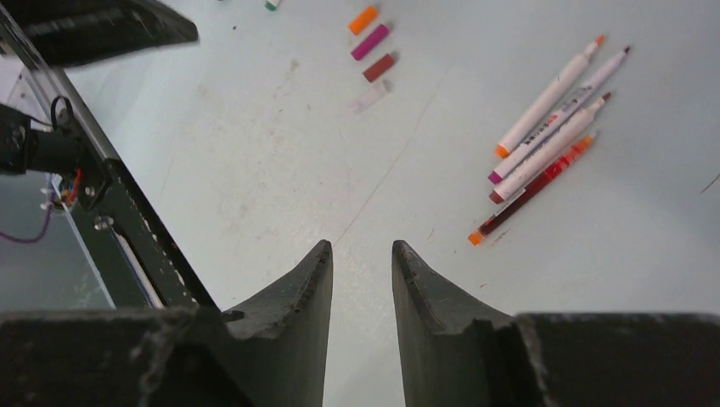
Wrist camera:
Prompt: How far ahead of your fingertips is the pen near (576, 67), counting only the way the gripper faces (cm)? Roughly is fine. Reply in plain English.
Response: 17 centimetres more.

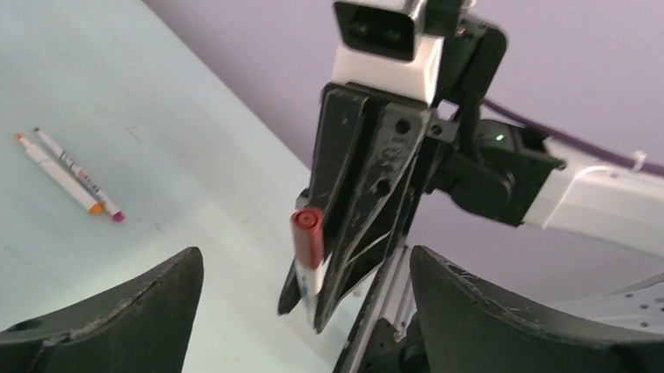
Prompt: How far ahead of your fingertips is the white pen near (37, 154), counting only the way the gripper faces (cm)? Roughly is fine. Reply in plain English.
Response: 20 centimetres more.

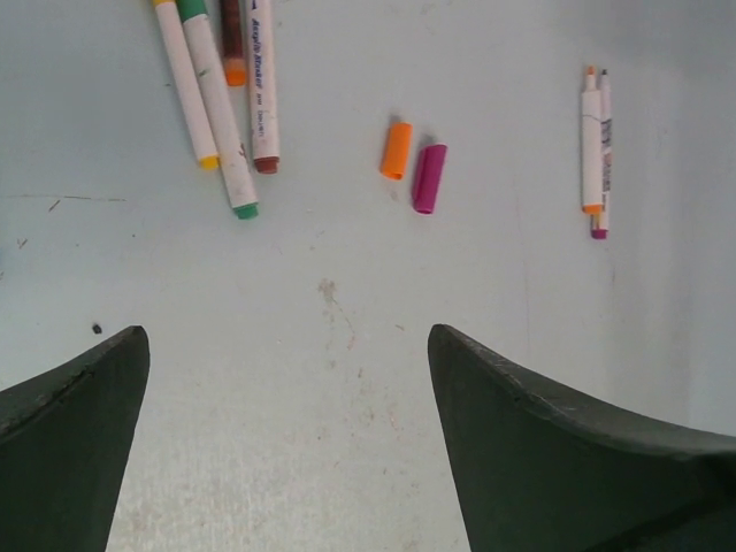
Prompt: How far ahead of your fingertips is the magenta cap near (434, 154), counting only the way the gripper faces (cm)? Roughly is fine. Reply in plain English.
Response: 16 centimetres more.

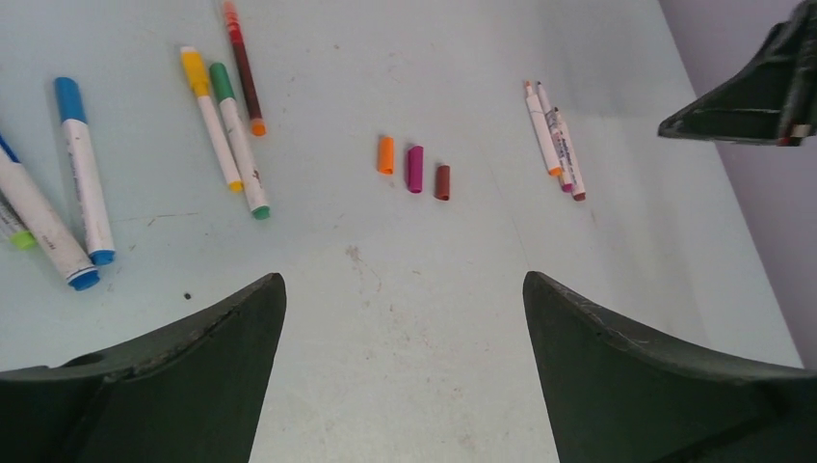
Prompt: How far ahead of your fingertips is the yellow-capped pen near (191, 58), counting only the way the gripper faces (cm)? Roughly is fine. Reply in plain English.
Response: 20 centimetres more.

